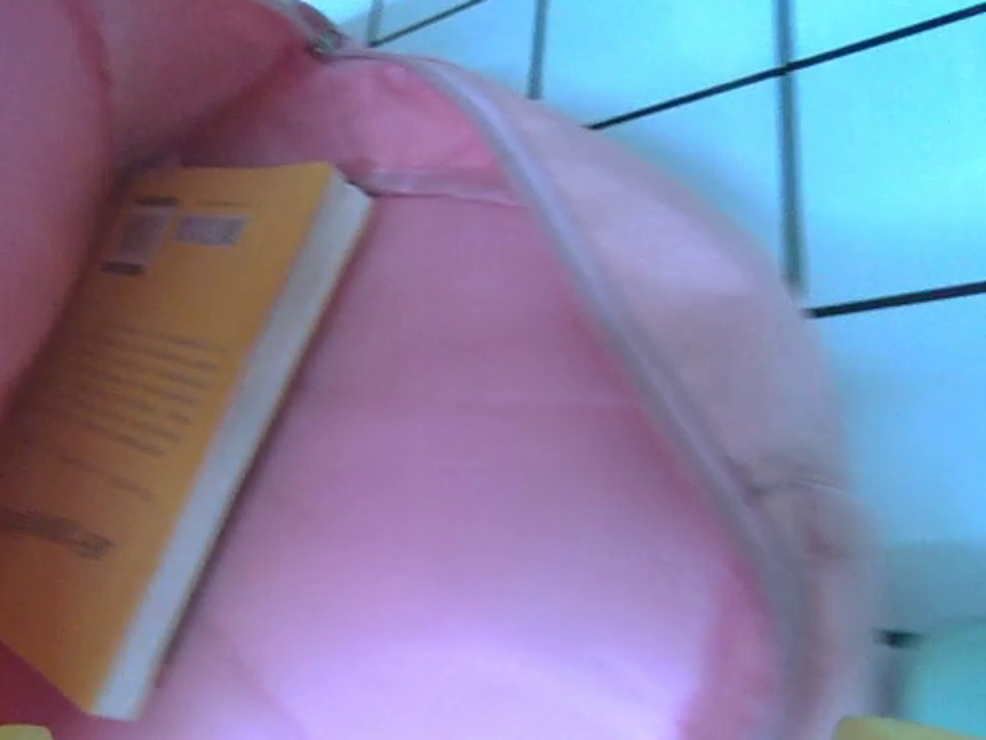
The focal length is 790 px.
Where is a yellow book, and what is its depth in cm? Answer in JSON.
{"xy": [148, 404], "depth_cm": 30.0}
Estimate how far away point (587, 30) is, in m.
0.334
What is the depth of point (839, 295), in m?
0.242
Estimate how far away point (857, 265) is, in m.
0.242
